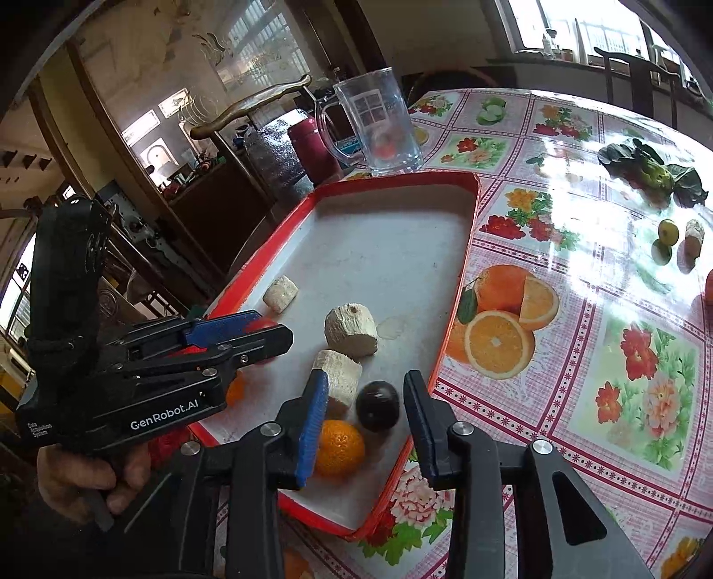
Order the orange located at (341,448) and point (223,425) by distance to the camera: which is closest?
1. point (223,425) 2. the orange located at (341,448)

2

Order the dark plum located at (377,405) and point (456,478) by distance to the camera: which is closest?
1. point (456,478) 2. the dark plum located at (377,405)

1

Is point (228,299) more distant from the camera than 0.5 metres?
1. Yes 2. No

2

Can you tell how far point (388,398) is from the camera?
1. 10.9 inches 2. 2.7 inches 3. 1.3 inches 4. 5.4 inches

4

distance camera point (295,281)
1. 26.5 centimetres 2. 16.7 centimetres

1

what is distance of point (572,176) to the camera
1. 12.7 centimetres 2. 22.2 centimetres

2

